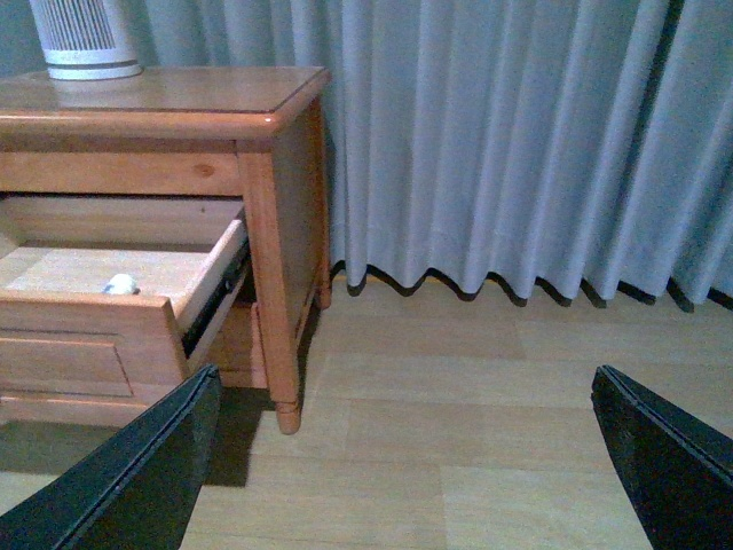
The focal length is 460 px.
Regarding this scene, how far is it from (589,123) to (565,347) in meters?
0.449

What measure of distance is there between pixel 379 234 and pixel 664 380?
63.8 cm

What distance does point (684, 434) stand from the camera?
7.6 centimetres

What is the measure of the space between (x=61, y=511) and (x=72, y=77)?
782mm

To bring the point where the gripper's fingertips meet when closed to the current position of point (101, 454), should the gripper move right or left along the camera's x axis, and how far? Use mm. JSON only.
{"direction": "left", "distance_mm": 50}

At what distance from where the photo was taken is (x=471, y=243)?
101.6 cm

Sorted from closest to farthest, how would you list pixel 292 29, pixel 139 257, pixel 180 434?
pixel 180 434, pixel 139 257, pixel 292 29

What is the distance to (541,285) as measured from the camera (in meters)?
1.142

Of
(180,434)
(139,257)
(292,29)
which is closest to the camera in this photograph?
(180,434)

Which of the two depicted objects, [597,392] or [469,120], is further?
[469,120]

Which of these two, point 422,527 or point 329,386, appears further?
point 329,386

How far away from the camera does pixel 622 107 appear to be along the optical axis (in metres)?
0.811

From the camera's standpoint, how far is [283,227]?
0.555m

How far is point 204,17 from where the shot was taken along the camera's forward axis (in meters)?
0.832

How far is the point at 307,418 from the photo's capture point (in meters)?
0.778

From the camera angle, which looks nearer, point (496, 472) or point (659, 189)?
point (496, 472)

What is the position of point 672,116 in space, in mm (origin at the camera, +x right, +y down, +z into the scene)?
(582, -313, 860)

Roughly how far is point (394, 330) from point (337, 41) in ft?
1.902

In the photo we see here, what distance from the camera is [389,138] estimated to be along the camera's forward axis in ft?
3.006

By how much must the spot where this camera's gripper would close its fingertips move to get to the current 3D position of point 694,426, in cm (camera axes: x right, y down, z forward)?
(4.9, 0.3, -2.2)

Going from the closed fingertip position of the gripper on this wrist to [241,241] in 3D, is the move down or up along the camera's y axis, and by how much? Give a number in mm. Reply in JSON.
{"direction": "up", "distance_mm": 69}

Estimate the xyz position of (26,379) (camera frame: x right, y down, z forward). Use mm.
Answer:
(-293, 86, 389)

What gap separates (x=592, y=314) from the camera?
3.409ft

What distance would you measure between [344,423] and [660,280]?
780 mm

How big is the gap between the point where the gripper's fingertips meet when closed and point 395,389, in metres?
0.759

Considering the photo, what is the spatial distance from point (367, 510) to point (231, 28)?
816 millimetres

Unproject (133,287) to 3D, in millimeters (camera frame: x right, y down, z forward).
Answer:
(-259, 7, 504)
